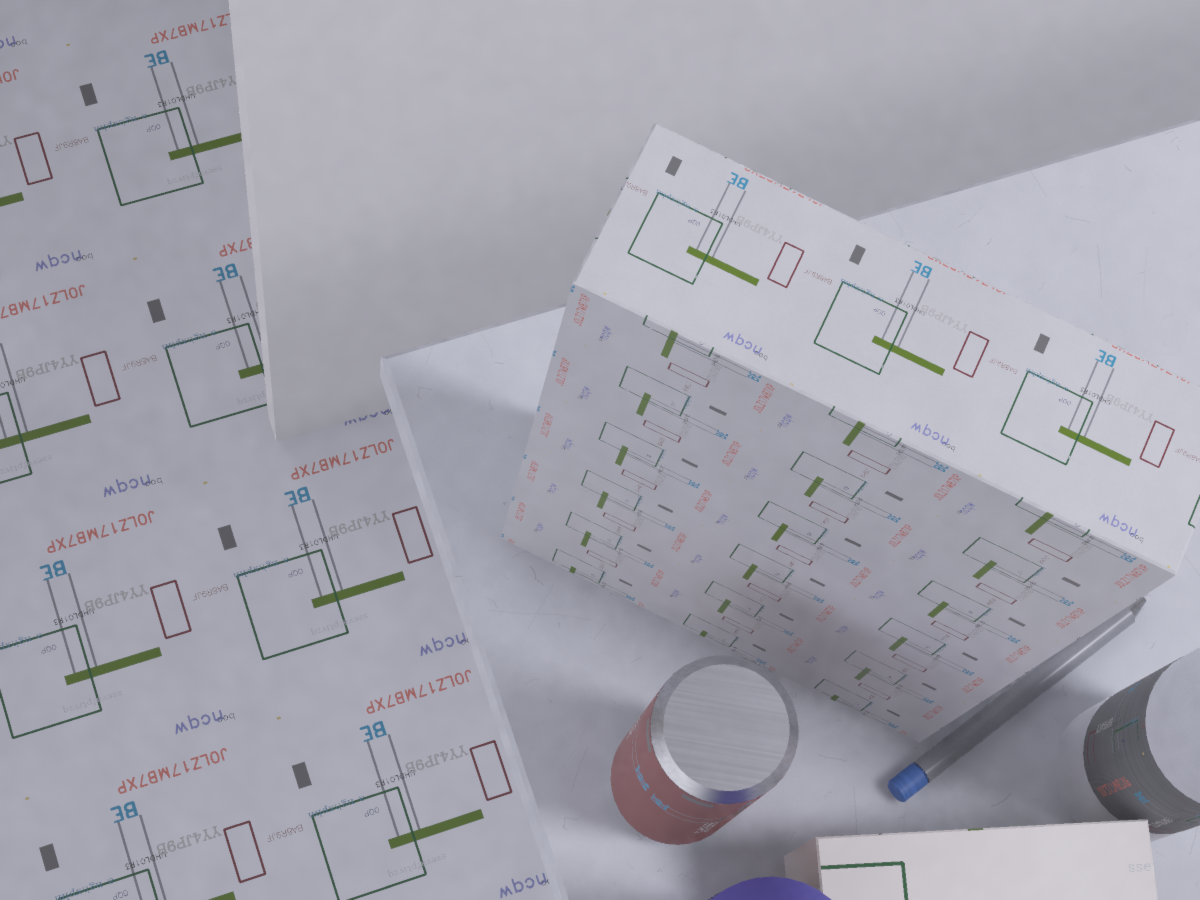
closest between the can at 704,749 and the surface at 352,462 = can at 704,749
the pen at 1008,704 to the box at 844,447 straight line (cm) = 30.3
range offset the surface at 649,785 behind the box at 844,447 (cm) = 16.1
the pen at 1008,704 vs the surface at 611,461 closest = surface at 611,461
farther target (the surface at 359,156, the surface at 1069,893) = surface at 359,156
